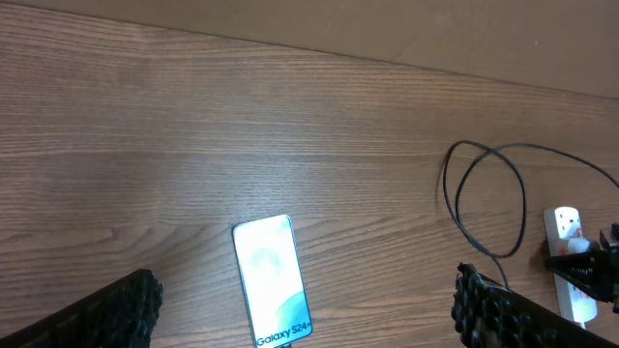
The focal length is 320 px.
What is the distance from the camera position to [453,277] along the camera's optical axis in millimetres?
511

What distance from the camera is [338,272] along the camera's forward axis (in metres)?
0.44

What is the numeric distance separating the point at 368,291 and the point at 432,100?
1.128 ft

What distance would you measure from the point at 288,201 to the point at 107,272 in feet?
0.73

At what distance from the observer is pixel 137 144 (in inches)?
14.74

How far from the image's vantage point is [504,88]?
0.63 m

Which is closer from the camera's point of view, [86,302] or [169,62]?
[86,302]

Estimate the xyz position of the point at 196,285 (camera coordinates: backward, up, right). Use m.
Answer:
(-0.373, -0.132, -0.135)

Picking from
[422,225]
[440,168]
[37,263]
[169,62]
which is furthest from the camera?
[440,168]

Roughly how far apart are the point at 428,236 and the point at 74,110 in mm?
514

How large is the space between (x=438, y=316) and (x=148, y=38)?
1.890 ft

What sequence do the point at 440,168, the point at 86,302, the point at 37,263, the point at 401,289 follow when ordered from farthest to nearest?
1. the point at 440,168
2. the point at 401,289
3. the point at 37,263
4. the point at 86,302

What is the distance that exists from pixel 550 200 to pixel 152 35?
2.497 ft

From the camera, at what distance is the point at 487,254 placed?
1.788ft

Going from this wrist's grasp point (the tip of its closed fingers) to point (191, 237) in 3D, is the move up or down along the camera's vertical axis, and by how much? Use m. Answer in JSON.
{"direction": "down", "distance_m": 0.042}

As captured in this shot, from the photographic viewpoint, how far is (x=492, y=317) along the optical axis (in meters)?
0.08

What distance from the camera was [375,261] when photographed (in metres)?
0.46

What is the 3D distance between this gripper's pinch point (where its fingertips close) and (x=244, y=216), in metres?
0.32

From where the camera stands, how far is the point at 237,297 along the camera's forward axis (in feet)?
1.27

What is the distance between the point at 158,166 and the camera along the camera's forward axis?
1.242 ft

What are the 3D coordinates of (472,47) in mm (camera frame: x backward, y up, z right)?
(-505, 205, 262)

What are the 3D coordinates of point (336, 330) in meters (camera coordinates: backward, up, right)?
(-0.426, -0.211, 0.035)

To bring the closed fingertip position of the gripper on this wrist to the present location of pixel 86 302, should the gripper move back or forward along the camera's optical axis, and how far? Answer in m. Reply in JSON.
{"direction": "back", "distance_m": 0.025}

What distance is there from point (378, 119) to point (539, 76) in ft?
1.26

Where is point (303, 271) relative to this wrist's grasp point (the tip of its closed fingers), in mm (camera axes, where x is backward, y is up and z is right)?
(-327, -96, -9)

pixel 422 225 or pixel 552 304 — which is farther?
pixel 552 304
